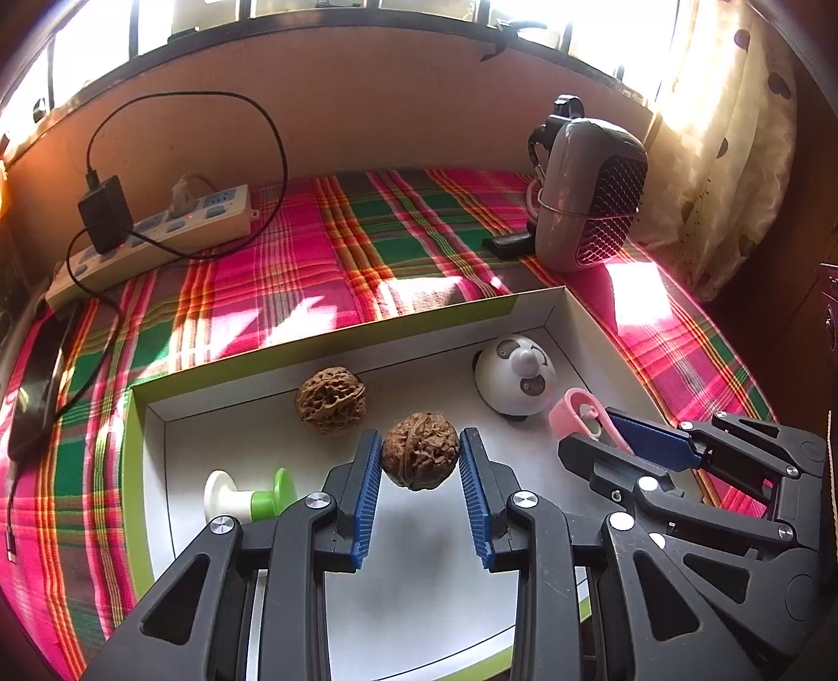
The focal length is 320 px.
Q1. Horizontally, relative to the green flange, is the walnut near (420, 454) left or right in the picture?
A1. right

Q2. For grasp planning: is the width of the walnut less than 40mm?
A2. yes

